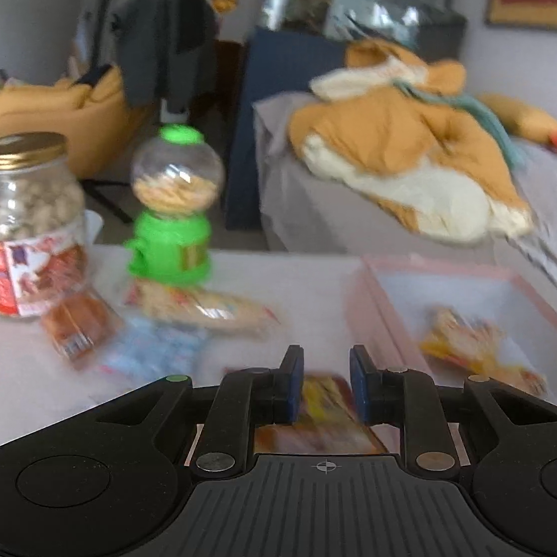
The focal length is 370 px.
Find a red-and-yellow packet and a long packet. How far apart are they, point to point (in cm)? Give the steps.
Red-and-yellow packet: pixel (323, 413), depth ≈ 22.8 cm
Long packet: pixel (199, 308), depth ≈ 27.5 cm
Offset in the image plane ≈ 11.4 cm
Depth offset = 27.5 − 22.8 = 4.7 cm
Total distance = √(offset in the image plane² + depth offset²) = √(11.4² + 4.7²) = 12.3 cm
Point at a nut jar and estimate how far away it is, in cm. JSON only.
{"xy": [25, 223], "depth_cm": 21.4}
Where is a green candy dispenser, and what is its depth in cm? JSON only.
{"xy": [172, 213], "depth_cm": 31.4}
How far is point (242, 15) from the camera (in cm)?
368.9
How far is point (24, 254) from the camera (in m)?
0.216
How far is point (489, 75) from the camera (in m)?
1.386
